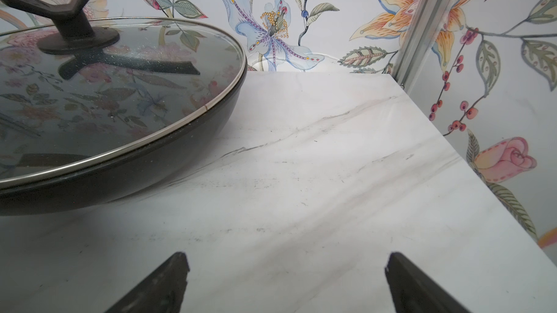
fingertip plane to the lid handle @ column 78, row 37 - 13.7 centimeters.
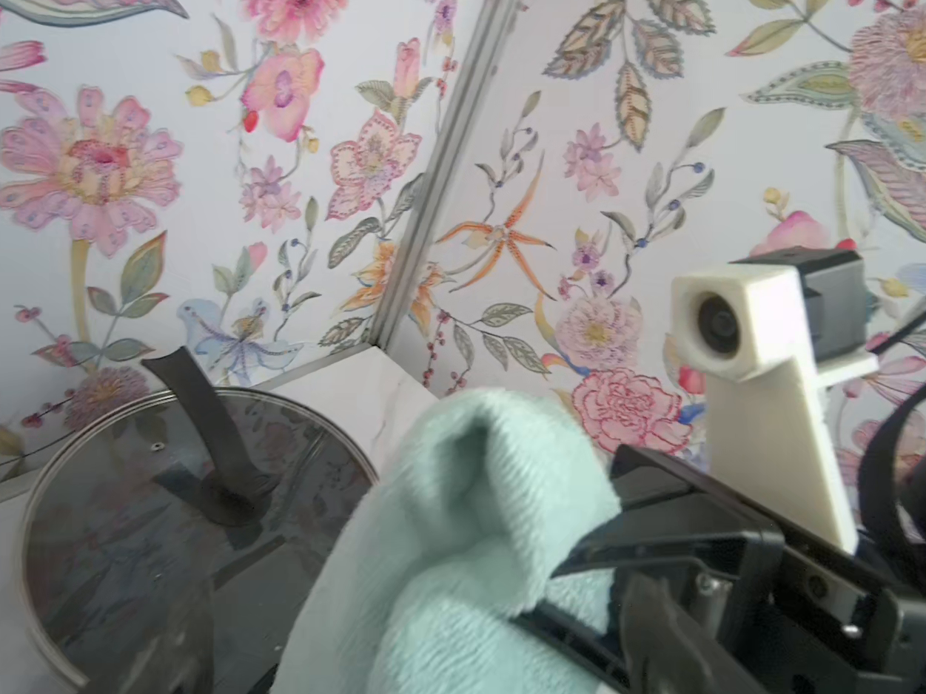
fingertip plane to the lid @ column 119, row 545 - 22.4 centimeters.
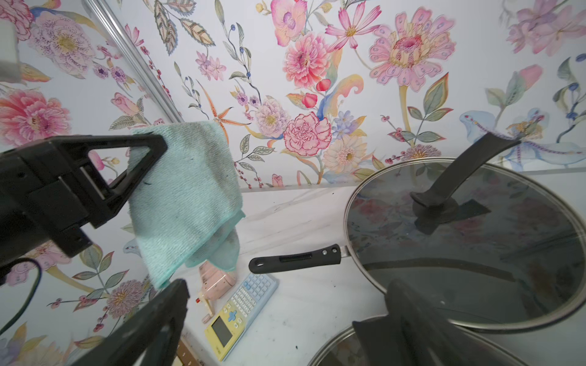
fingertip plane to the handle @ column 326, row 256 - 20.6 centimeters.
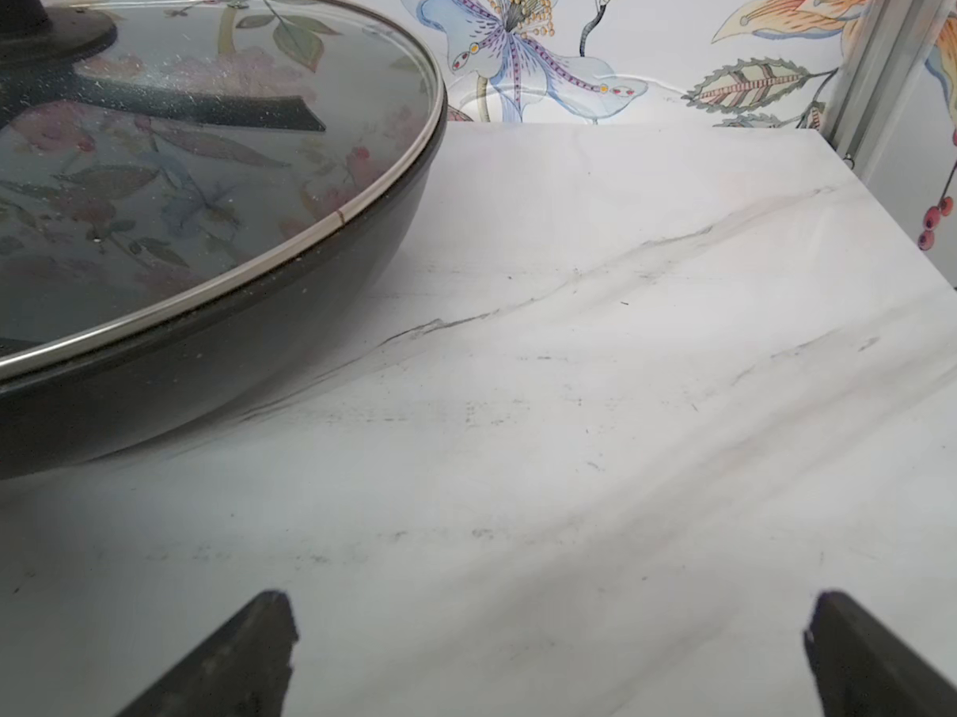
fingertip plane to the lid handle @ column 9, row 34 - 13.7 centimeters.
